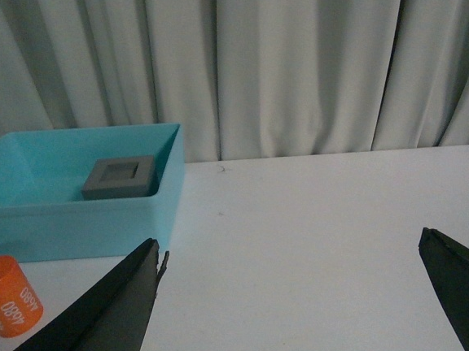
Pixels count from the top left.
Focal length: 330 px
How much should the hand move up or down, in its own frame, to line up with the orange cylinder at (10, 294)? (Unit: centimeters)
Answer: down by 20.9 cm
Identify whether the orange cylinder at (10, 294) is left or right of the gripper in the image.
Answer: left
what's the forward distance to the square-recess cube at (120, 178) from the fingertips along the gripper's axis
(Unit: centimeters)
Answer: 32.8 cm
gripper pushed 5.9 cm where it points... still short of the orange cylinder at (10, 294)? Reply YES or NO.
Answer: YES
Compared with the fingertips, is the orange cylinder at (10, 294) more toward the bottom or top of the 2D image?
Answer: bottom
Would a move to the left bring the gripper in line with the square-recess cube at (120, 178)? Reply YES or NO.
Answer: YES
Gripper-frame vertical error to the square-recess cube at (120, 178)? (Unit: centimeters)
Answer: down by 18.0 cm
